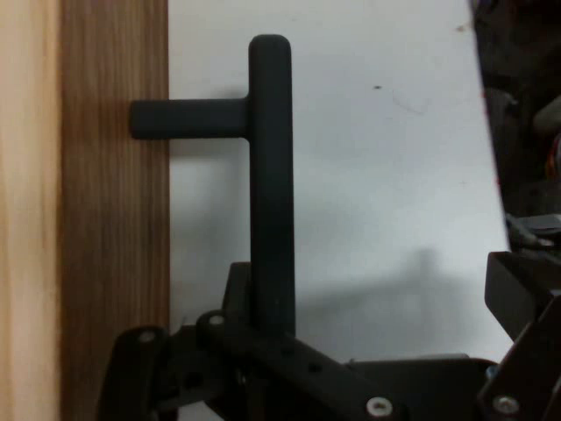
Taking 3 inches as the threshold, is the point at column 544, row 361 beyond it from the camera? yes
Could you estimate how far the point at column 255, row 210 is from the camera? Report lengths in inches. 6.5
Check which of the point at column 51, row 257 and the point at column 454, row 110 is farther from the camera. point at column 454, row 110
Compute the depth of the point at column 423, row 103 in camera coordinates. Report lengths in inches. 9.2
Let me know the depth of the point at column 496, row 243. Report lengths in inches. 8.9
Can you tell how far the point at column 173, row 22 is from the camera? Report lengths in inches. 9.8
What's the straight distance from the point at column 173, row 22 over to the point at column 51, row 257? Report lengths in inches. 6.5
